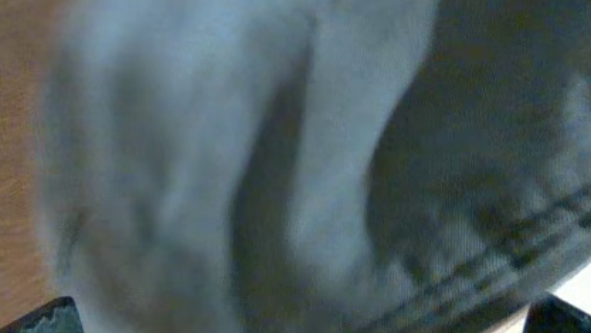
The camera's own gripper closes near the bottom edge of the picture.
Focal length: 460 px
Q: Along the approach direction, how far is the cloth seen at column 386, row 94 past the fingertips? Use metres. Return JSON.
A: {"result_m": 0.136}
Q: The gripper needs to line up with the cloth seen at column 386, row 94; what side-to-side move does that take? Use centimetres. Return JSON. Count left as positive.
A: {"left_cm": -3.7}
